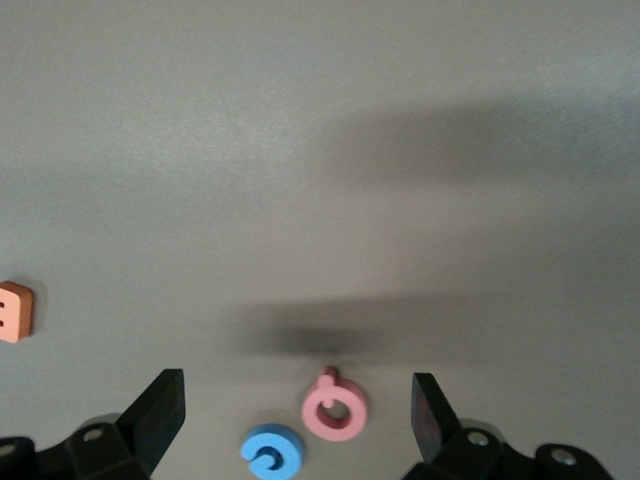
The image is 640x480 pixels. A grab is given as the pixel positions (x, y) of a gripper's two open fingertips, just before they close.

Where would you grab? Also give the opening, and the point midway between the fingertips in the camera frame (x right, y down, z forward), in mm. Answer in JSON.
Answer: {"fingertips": [[284, 394], [388, 415]], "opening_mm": 55, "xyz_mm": [7, 84, 202]}

